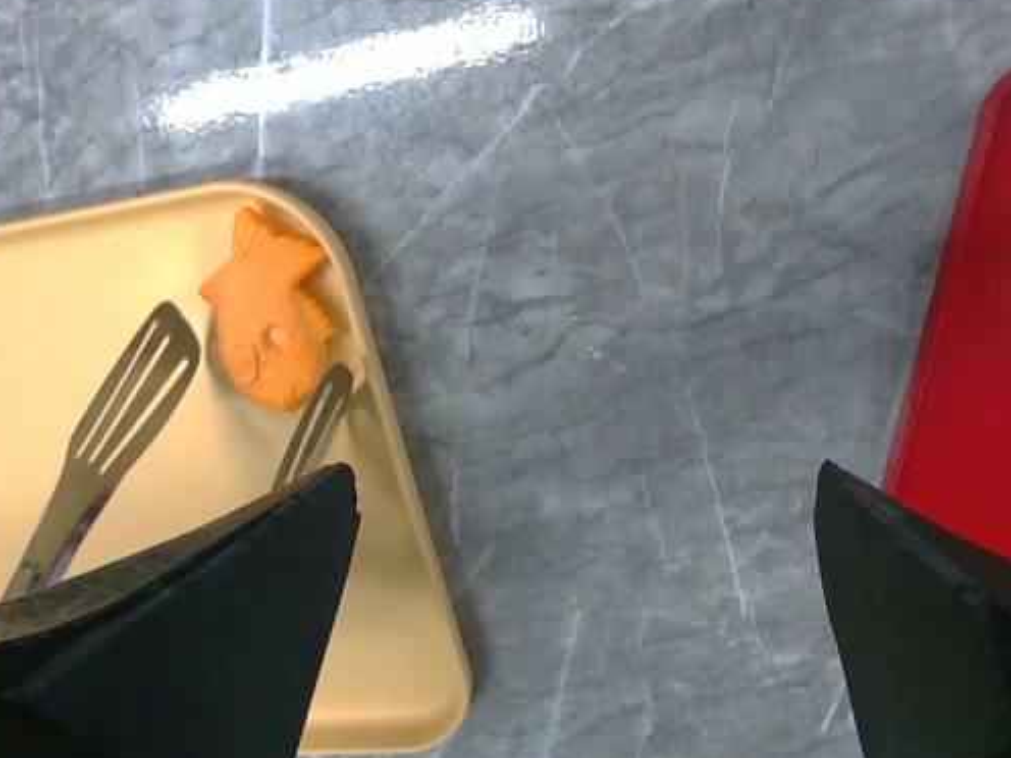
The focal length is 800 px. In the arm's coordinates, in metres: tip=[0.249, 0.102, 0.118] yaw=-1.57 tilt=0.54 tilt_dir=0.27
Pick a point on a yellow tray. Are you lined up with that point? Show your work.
Yellow tray: at (47, 296)
Going straight down, the gripper lands at: (650, 327)
Offset right in the image ≈ -0.209 m
Offset up in the image ≈ 0.003 m
Image right, in the arm's axes = (cos(yaw), sin(yaw)) = (cos(-1.57), sin(-1.57)) = (0.001, -1.000)
Image up, in the arm's axes = (-sin(yaw), cos(yaw)) = (1.000, 0.001)
Move = offset right * image right + offset up * image up = -0.209 * (0.001, -1.000) + 0.003 * (1.000, 0.001) = (0.003, 0.209) m
Goal = tip + move = (0.249, 0.102) + (0.003, 0.209) = (0.252, 0.311) m
Distance to move = sqrt(0.003^2 + 0.209^2) = 0.209 m
Lined up (within 0.02 m)? 0.209 >= 0.02, so no
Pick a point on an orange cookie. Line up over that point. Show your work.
Orange cookie: at (274, 331)
Going straight down, the gripper lands at: (650, 327)
Offset right in the image ≈ -0.118 m
Offset up in the image ≈ -0.002 m
Image right, in the arm's axes = (cos(yaw), sin(yaw)) = (cos(-1.57), sin(-1.57)) = (0.001, -1.000)
Image up, in the arm's axes = (-sin(yaw), cos(yaw)) = (1.000, 0.001)
Move = offset right * image right + offset up * image up = -0.118 * (0.001, -1.000) + (-0.002) * (1.000, 0.001) = (-0.002, 0.118) m
Goal = tip + move = (0.249, 0.102) + (-0.002, 0.118) = (0.247, 0.220) m
Distance to move = sqrt((-0.002)^2 + 0.118^2) = 0.118 m
Lined up before the move (within 0.02 m)? 0.118 >= 0.02, so no
